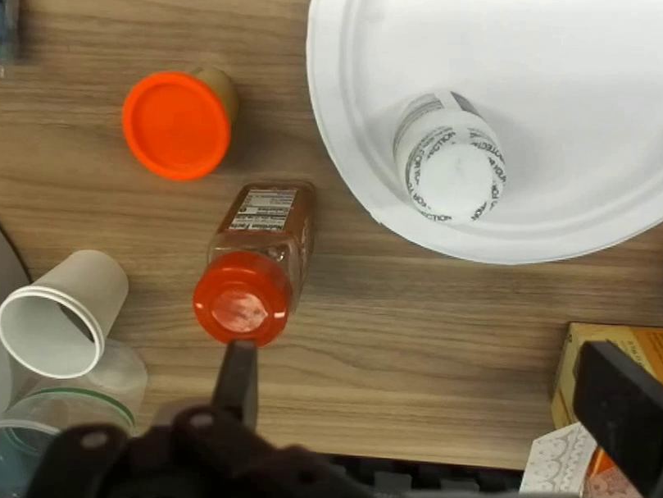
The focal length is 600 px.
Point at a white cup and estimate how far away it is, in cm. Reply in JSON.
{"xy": [83, 288], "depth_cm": 34.8}
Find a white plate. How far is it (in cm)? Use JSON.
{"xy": [621, 76], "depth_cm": 29.5}
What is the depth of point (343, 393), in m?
0.422
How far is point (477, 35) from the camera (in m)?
0.293
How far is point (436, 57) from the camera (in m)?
0.300
